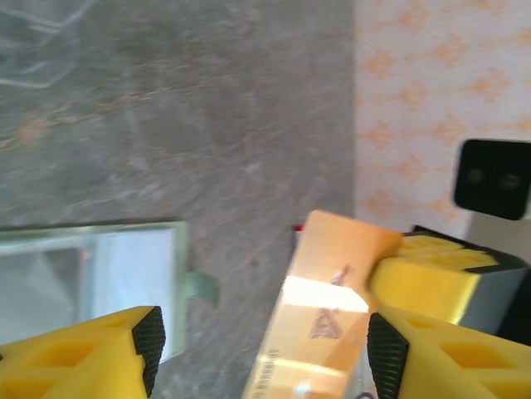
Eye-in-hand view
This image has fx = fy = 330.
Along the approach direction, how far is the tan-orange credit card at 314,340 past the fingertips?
around 1.0 in
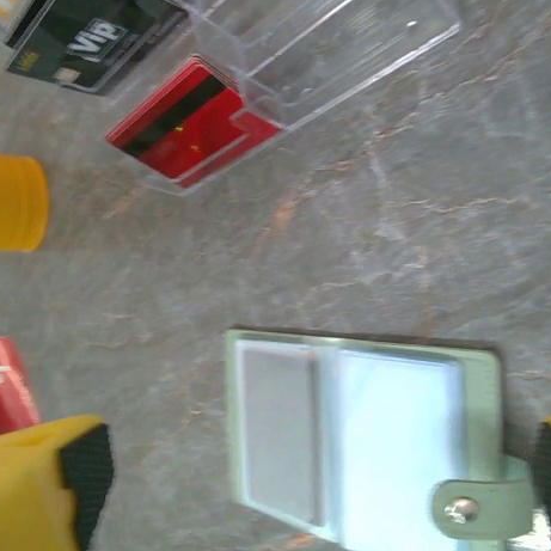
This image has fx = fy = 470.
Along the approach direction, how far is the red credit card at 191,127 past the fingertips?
around 7.4 in
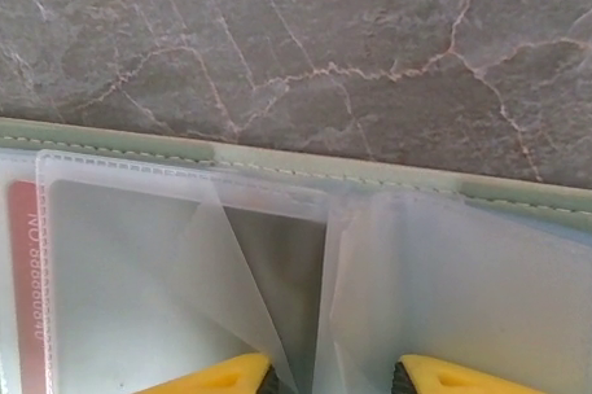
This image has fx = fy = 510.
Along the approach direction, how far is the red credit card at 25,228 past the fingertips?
around 0.9 in
